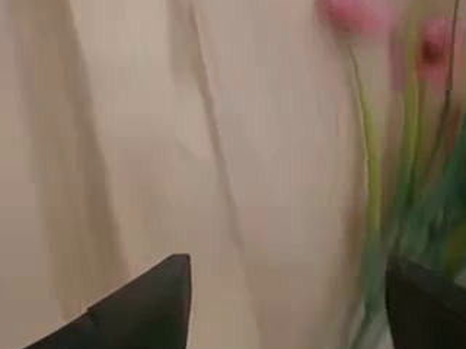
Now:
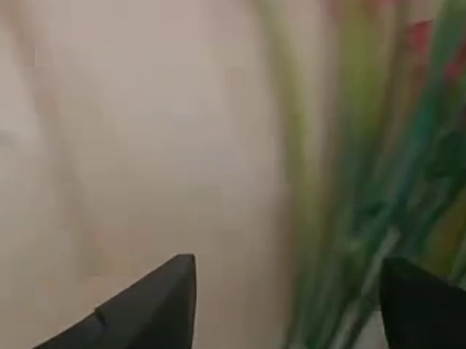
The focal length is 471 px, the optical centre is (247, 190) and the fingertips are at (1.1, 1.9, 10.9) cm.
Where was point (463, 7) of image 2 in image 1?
out of view
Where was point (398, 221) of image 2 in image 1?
[428, 229]
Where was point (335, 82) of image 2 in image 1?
[398, 139]
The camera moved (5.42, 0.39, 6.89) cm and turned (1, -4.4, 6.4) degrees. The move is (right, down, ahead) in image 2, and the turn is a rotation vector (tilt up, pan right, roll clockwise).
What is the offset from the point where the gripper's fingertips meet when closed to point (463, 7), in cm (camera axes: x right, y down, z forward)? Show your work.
In image 1: out of view, so can't triangulate
Depth by eye ≈ 13.5 cm
Right of the camera = (x − centre x) × depth / focal length = (463 − 247) × 13.5 / 471 = 6.2 cm
Down from the camera = (y − centre y) × depth / focal length = (7 − 190) × 13.5 / 471 = -5.2 cm
From the fingertips = (right, down, depth) − fingertips = (6.2, -5.2, 13.5) − (1.1, 1.9, 10.9) = (5.1, -7.1, 2.6) cm
Between the fingers? no
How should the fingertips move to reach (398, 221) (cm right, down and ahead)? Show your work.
In image 1: (428, 229)
Lens distortion: small
Corrected for the turn = (428, 229) rotated by (-1, 4.4, -6.4) degrees = (475, 216)
Parallax in x = 475 − 398 = 77 px
Pixels from centre = 475 − 247 = 228 px
Depth = (focal length × move right − pixels from centre × move ahead) / parallax = (471 × 5.42 − 228 × 6.89) / 77 = (2552.82 − 1570.92) / 77 = 981.9 / 77 = 12.8 cm
Right of the camera = (x − centre x) × depth / focal length = (398 − 247) × 12.8 / 471 = 4.1 cm
Down from the camera = (y − centre y) × depth / focal length = (221 − 190) × 12.8 / 471 = 0.8 cm
From the fingertips = (right, down, depth) − fingertips = (4.1, 0.8, 12.8) − (1.1, 1.9, 10.9) = (3.0, -1.1, 1.9) cm
Between the fingers? no
